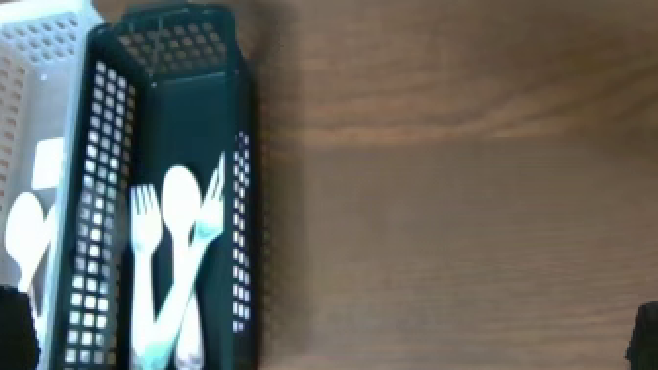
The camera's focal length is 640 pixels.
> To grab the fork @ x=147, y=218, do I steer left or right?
left
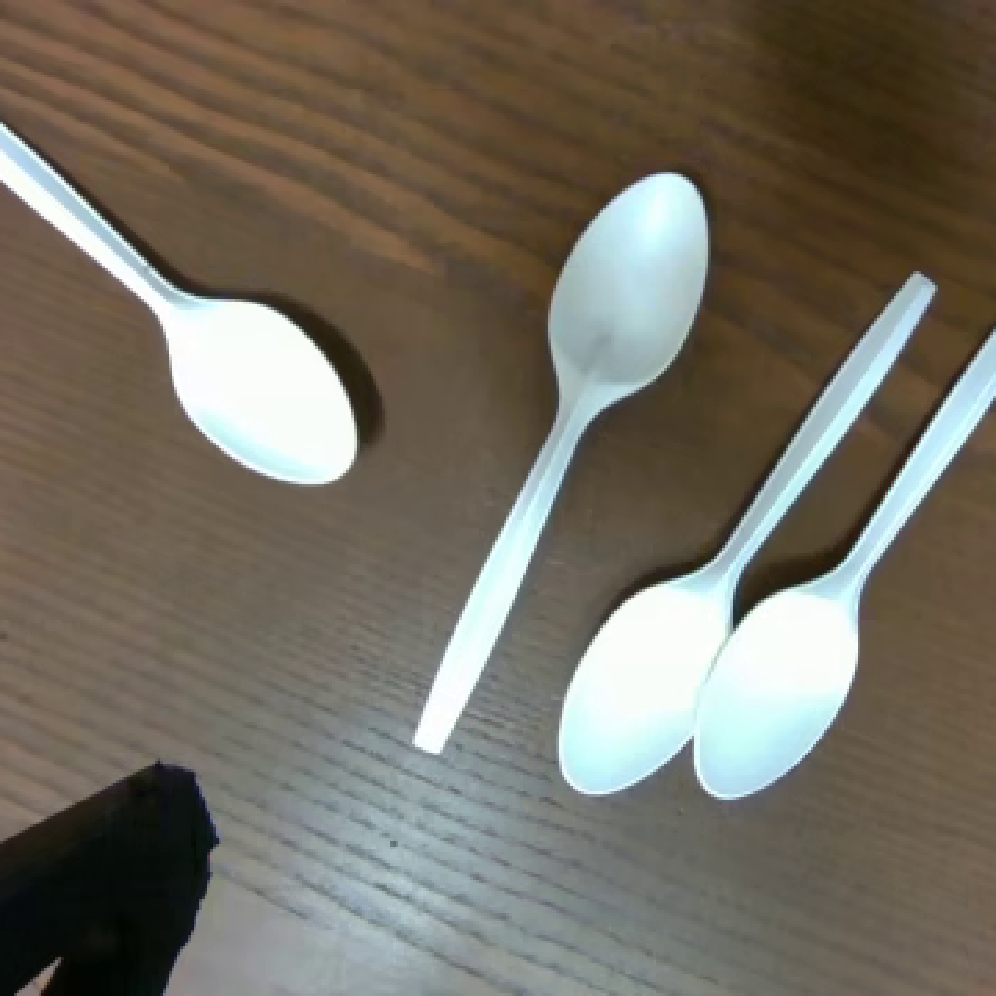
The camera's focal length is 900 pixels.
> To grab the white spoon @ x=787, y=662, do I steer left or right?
right
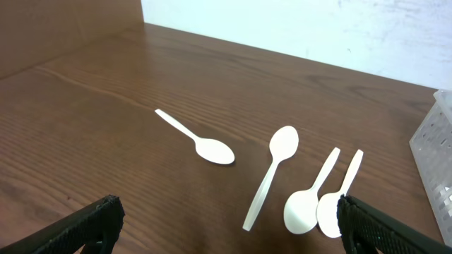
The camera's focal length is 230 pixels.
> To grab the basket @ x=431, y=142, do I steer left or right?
right
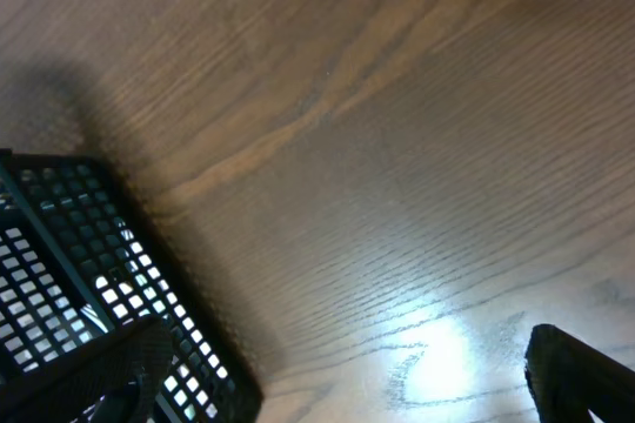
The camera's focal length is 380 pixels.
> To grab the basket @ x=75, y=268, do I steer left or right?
left
